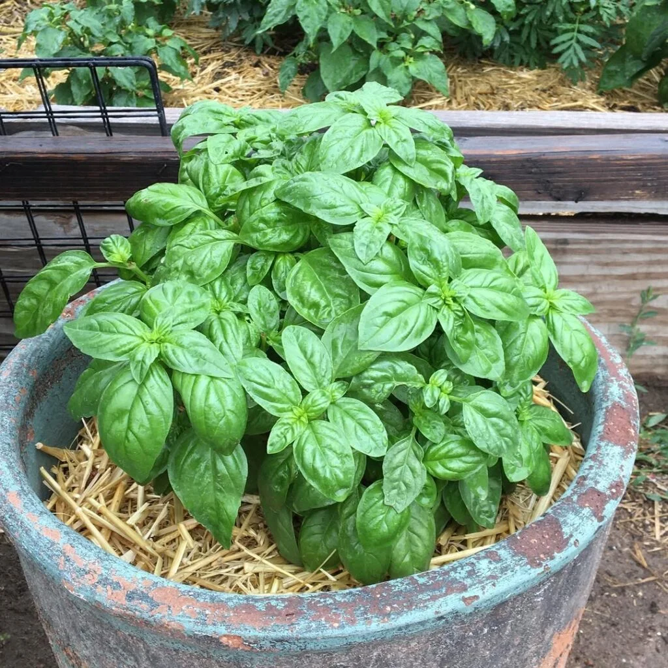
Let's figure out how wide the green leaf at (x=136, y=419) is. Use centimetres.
4.4 centimetres
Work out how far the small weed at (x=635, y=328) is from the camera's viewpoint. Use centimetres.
129.9 centimetres
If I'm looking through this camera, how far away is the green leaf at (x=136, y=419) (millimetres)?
683 millimetres
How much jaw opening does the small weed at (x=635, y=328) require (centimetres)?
4.4 centimetres
